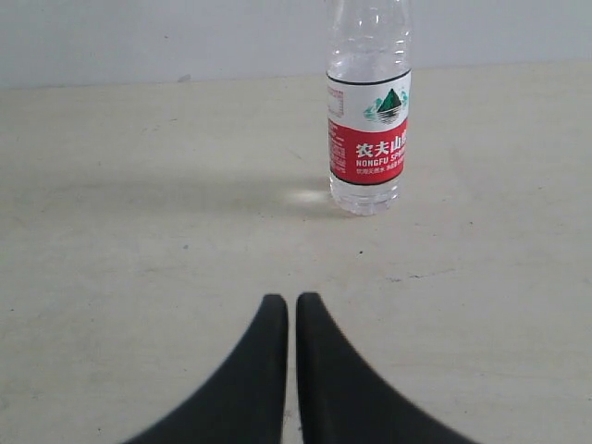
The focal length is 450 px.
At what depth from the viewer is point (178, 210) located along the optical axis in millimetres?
431

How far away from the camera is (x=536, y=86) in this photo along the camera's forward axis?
22.57 inches

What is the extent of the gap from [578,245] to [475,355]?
140mm

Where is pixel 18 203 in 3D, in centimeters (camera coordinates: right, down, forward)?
(-27.5, 0.1, 45.9)

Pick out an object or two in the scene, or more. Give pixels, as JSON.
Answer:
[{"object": "water bottle", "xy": [367, 149]}]

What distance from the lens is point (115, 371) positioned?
0.300 metres

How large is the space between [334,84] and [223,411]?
29.9 cm

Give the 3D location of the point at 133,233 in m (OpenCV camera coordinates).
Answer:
(-0.144, 0.028, 0.409)

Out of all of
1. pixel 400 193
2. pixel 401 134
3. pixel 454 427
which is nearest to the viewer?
pixel 454 427

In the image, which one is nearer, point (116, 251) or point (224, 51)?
point (116, 251)

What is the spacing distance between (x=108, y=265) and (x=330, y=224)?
189 mm

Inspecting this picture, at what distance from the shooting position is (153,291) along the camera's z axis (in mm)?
352

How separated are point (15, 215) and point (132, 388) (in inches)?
9.95

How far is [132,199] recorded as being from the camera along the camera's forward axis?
1.482ft

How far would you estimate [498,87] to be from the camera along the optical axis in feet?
1.909

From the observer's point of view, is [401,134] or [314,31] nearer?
[401,134]

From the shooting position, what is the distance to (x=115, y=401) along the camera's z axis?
0.928ft

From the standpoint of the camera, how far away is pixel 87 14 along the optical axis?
62.2 cm
